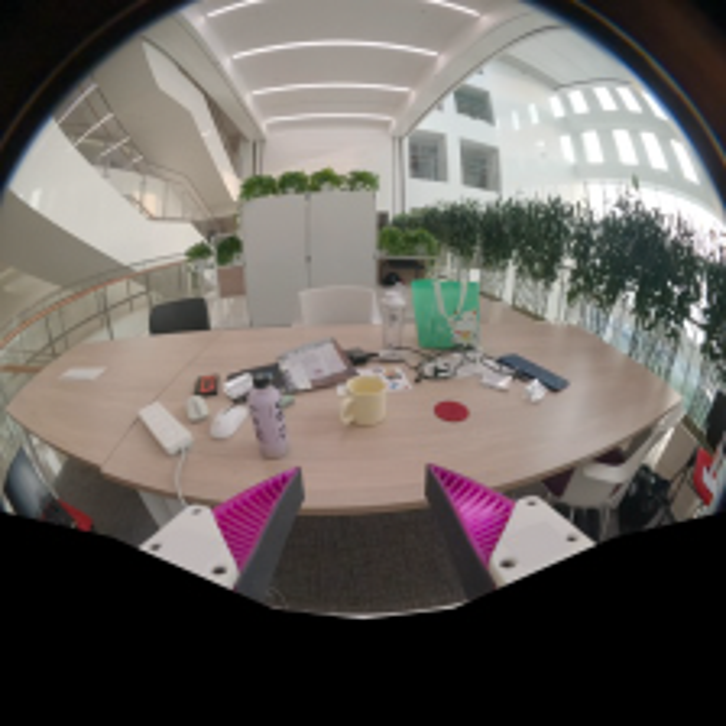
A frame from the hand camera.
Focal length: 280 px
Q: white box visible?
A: yes
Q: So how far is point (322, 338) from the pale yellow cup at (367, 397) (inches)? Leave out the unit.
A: 25.0
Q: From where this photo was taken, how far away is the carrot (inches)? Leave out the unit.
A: can't see any carrot
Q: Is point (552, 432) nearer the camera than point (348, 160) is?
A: yes
